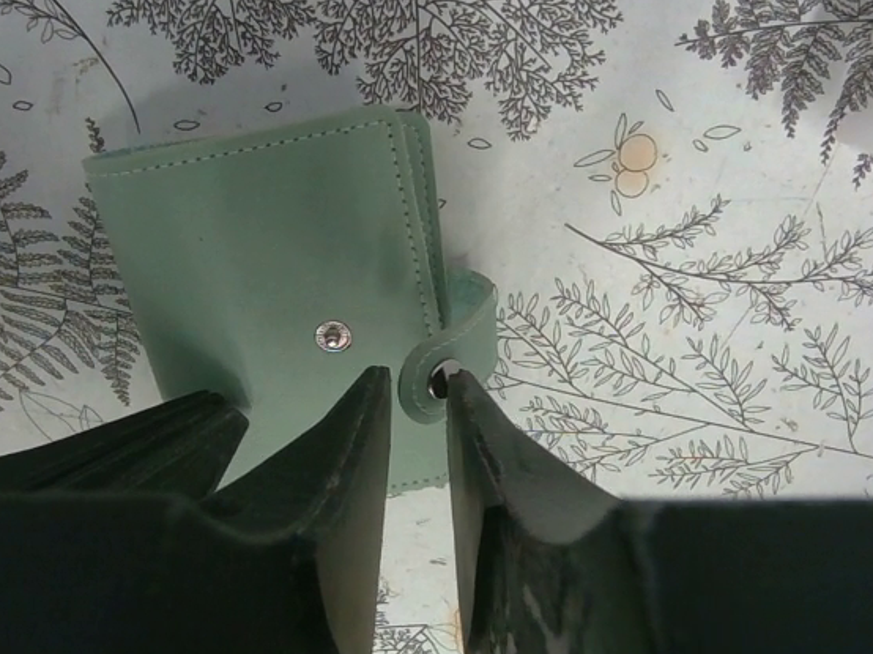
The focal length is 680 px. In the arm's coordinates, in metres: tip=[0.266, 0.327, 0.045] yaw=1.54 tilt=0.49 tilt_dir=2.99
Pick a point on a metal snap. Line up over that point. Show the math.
Metal snap: pixel (333, 331)
Where the gripper would land: (414, 360)
Error right in the picture ≈ -0.019 m
Error up in the picture ≈ 0.004 m
Picture right, in the arm's axes = (cos(yaw), sin(yaw)) = (cos(1.54), sin(1.54)) = (0.031, 1.000)
Picture up, in the arm's axes = (-sin(yaw), cos(yaw)) = (-1.000, 0.031)
Move = error right * picture right + error up * picture up = -0.019 * (0.031, 1.000) + 0.004 * (-1.000, 0.031) = (-0.005, -0.019) m
Goal = tip + move = (0.266, 0.327) + (-0.005, -0.019) = (0.261, 0.308) m
Distance to move = sqrt((-0.005)^2 + (-0.019)^2) = 0.01965 m
Lined up already (within 0.02 m)? 0.01965 < 0.02, so yes
